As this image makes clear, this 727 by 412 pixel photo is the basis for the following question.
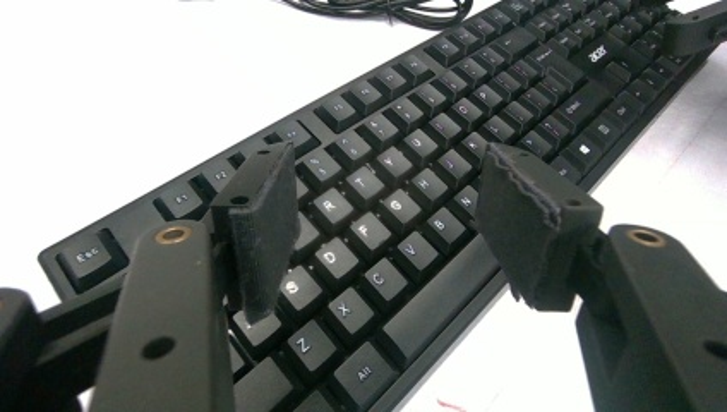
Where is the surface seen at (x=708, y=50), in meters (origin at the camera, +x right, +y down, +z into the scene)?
(0.257, -0.115, 0.276)

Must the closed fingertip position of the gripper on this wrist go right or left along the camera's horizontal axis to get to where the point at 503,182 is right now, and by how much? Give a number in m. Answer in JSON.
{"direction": "right", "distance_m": 0.032}

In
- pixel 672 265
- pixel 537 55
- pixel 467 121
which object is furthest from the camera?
pixel 537 55

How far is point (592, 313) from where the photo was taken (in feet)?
0.24

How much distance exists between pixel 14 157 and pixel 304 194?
0.14 meters

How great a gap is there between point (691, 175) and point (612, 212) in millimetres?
71

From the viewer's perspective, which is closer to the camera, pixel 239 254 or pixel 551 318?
pixel 239 254

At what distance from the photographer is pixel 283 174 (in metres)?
0.10

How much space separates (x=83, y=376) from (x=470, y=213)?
0.477 ft

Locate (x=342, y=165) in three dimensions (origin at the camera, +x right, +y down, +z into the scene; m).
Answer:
(-0.010, -0.019, 0.175)

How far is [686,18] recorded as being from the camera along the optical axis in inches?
7.97

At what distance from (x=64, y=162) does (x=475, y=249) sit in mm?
195

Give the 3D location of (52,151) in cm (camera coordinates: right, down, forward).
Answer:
(-14.9, -2.6, 17.7)

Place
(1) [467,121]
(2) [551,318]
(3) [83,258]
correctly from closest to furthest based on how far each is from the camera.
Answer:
(3) [83,258] < (2) [551,318] < (1) [467,121]

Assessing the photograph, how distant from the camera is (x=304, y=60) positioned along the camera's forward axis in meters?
0.23

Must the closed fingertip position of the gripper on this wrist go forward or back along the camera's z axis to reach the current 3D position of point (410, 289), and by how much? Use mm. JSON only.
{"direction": "forward", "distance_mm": 43}

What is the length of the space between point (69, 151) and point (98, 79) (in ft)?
0.17

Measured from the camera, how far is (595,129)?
20.9 cm

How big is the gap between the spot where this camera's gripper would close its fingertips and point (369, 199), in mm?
57

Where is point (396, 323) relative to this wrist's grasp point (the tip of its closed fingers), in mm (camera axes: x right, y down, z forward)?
(8, 49, 33)

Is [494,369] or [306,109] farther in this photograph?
[306,109]

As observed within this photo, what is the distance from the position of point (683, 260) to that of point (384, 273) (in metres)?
0.10

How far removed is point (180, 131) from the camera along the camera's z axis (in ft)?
0.64

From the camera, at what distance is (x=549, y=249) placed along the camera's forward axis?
8.0 cm

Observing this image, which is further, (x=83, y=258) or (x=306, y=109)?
(x=306, y=109)

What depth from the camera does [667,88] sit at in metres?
0.24

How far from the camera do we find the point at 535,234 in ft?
0.28
